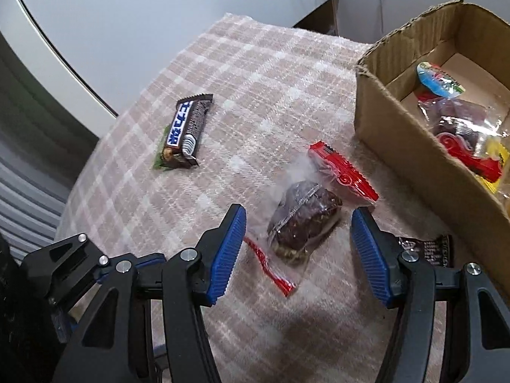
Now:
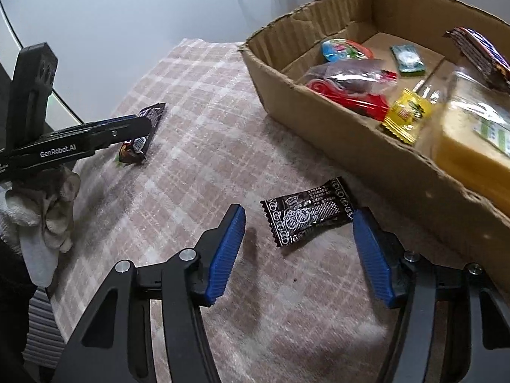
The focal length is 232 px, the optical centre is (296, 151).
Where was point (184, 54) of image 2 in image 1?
[230, 33]
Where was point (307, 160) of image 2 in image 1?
[402, 199]
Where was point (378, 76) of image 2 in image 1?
[487, 132]
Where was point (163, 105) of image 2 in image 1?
[211, 97]
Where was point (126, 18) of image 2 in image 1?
out of view
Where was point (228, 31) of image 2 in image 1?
[272, 8]
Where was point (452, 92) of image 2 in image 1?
out of view
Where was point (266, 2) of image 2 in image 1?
out of view
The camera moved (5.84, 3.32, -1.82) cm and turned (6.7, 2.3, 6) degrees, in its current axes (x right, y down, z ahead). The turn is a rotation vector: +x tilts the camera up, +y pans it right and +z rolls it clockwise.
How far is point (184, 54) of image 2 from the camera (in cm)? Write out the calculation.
In image 1: (230, 33)
Lens distortion: too large to triangulate
Estimated depth ≈ 29.7 cm
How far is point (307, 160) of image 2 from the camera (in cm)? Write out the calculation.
In image 1: (402, 199)
Lens distortion: too large to triangulate
Estimated depth ≈ 15.2 cm
